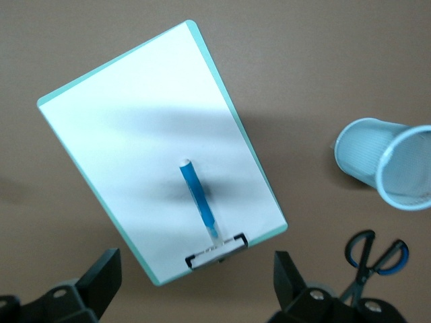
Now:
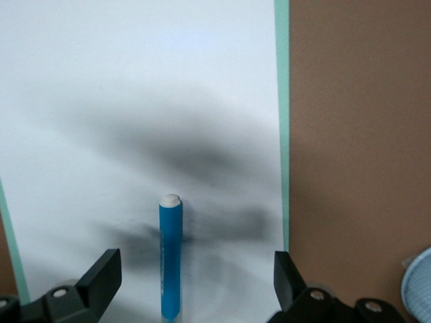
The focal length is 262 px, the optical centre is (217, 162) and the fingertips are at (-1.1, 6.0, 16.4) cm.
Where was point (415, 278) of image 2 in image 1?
[340, 153]
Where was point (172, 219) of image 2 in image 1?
[189, 172]
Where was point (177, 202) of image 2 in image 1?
[187, 162]
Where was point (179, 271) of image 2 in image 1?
[205, 199]
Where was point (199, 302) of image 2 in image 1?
[224, 215]
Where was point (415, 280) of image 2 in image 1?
[341, 153]
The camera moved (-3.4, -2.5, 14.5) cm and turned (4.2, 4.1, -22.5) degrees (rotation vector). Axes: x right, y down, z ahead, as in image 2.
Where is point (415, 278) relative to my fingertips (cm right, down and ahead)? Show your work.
Same point in image 1: (340, 153)
Lens distortion: small
Corrected for the turn = (340, 153) rotated by (-4.2, -4.1, 22.5) degrees = (310, 215)
Shift in x = 310 - 415 = -105 px
Pixels from centre = 310 - 217 = 93 px
Depth = (focal length * move right - pixels from centre * move ahead) / shift = (262 * (-3.4) - 93 * 14.5) / (-105) = (-890.8 - 1348.5) / (-105) = -2239.3 / (-105) = 21.3 cm
Right of the camera ~ 16.4 cm
Down from the camera ~ 9.6 cm
From the fingertips = (right, down, depth) - fingertips = (16.4, 9.6, 21.3) - (-1.1, 6.0, 16.4) = (17.5, 3.6, 4.9) cm
Is that point where the fingertips would close? no
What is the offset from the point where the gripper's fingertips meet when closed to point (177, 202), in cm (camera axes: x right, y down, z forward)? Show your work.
Same point in image 1: (187, 162)
Lens distortion: small
Corrected for the turn = (187, 162) rotated by (-4.2, -4.1, 22.5) degrees = (167, 166)
Shift in y = 166 - 202 = -36 px
Pixels from centre = 166 - 162 = 4 px
Depth = (focal length * move down - pixels from centre * move ahead) / shift = (262 * (-2.5) - 4 * 14.5) / (-36) = (-655 - 58) / (-36) = -713 / (-36) = 19.8 cm
Right of the camera = (x - centre x) * depth / focal length = (177 - 217) * 19.8 / 262 = -3.0 cm
Down from the camera = (y - centre y) * depth / focal length = (202 - 162) * 19.8 / 262 = 3.0 cm
From the fingertips = (right, down, depth) - fingertips = (-3.0, 3.0, 19.8) - (-1.1, 6.0, 16.4) = (-1.9, -3.0, 3.4) cm
Is that point where the fingertips would close? no
